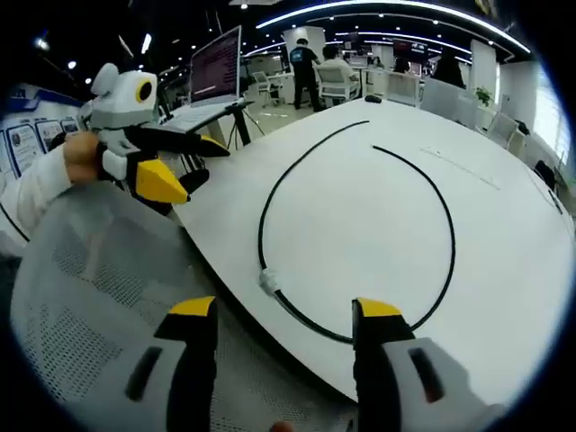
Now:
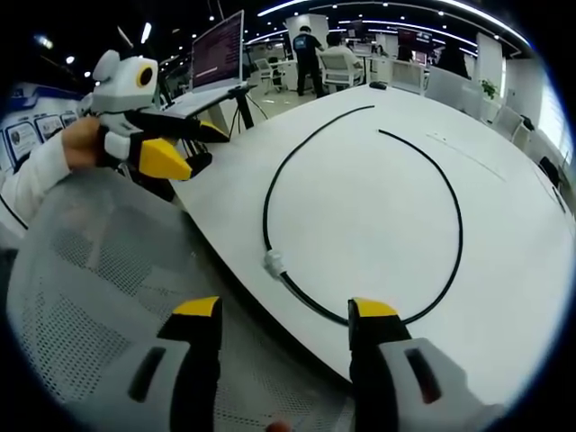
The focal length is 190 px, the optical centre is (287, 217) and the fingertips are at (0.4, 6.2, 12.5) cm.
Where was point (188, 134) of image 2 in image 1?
[188, 149]
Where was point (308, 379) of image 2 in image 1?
[304, 392]
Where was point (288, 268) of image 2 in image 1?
[283, 286]
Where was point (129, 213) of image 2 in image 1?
[127, 227]
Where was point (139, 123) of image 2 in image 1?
[138, 142]
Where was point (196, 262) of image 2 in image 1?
[194, 275]
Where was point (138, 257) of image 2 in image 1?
[135, 270]
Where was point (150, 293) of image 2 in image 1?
[148, 306]
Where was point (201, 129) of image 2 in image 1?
[201, 143]
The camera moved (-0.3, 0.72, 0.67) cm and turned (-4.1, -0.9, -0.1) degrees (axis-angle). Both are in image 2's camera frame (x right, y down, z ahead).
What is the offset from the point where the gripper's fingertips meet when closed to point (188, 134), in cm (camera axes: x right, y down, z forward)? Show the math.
Match in image 1: (188, 149)
Lens distortion: too large to triangulate
Depth ≈ 20.6 cm
Right of the camera ≈ -12.9 cm
Down from the camera ≈ -10.8 cm
Offset = (right, down, depth) - fingertips = (-12.9, -10.8, 20.6) - (0.4, 6.2, 12.5) = (-13.3, -17.0, 8.1) cm
Between the fingers? no
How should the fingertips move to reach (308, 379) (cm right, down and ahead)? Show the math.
Match in image 1: (304, 392)
Lens distortion: too large to triangulate
Depth ≈ 14.3 cm
Right of the camera ≈ 2.1 cm
Down from the camera ≈ 16.9 cm
Offset = (right, down, depth) - fingertips = (2.1, 16.9, 14.3) - (0.4, 6.2, 12.5) = (1.7, 10.7, 1.8) cm
Between the fingers? no
